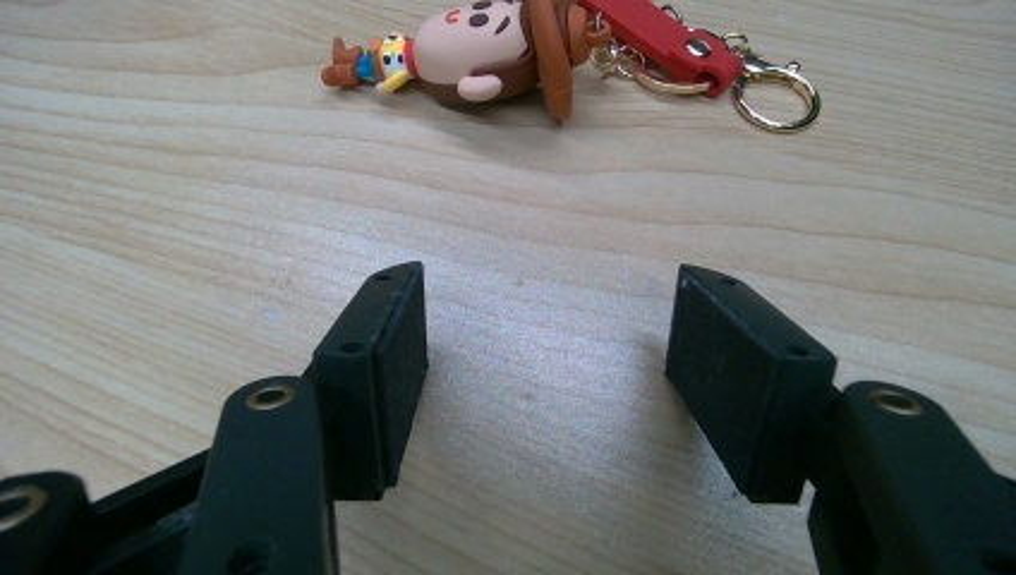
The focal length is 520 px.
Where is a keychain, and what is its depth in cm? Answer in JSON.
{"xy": [494, 49], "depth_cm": 12.6}
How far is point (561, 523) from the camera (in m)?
0.10
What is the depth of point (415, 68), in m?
0.14
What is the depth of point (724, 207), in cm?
12.9
